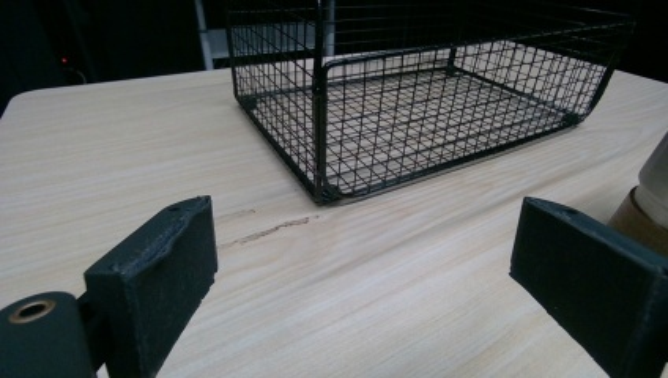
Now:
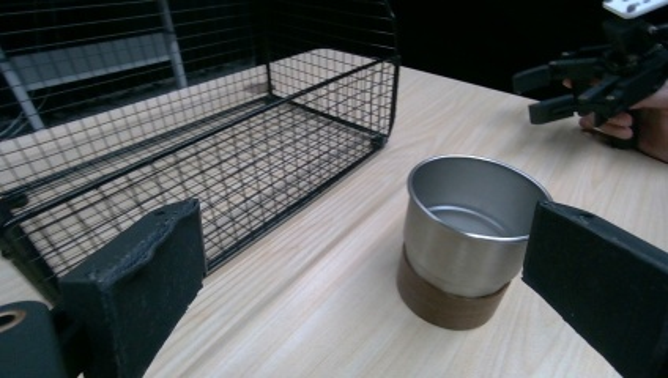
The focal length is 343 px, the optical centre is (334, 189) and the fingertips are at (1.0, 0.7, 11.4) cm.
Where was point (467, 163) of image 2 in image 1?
out of view
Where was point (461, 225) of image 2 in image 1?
out of view
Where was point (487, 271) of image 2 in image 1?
out of view
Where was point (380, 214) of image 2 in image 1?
[579, 179]
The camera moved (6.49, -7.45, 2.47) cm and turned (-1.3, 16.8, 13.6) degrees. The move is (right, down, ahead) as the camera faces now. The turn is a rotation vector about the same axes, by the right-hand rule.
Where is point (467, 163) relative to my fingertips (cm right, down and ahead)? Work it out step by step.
In image 1: out of view, so can't triangulate
Depth by eye ≈ 22.3 cm
Right of the camera = (x - centre x) × depth / focal length = (467 - 334) × 22.3 / 343 = 8.6 cm
Down from the camera = (y - centre y) × depth / focal length = (163 - 189) × 22.3 / 343 = -1.7 cm
From the fingertips = (right, down, depth) - fingertips = (8.6, -1.7, 22.3) - (1.0, 0.7, 11.4) = (7.6, -2.4, 10.9) cm
Is that point where the fingertips would close? no
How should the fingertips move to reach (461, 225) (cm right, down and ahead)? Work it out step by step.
In image 1: out of view, so can't triangulate
Depth by eye ≈ 23.4 cm
Right of the camera = (x - centre x) × depth / focal length = (461 - 334) × 23.4 / 343 = 8.7 cm
Down from the camera = (y - centre y) × depth / focal length = (225 - 189) × 23.4 / 343 = 2.5 cm
From the fingertips = (right, down, depth) - fingertips = (8.7, 2.5, 23.4) - (1.0, 0.7, 11.4) = (7.7, 1.8, 12.0) cm
Is that point where the fingertips would close? no
